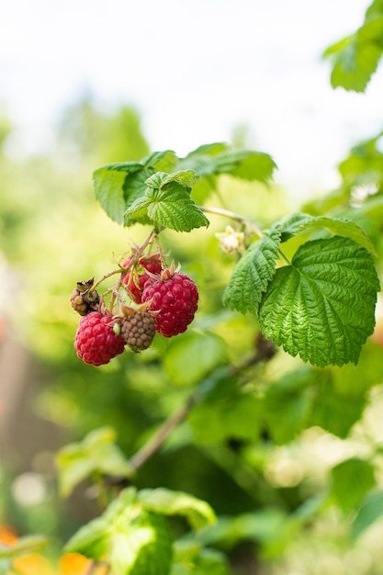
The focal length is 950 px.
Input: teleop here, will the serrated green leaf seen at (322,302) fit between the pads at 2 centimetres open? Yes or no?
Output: No.
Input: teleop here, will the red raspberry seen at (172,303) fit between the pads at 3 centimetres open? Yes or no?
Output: Yes.
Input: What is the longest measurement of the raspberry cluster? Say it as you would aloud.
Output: Four centimetres.
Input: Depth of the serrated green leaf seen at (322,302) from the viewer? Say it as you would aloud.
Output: Thirty-one centimetres.
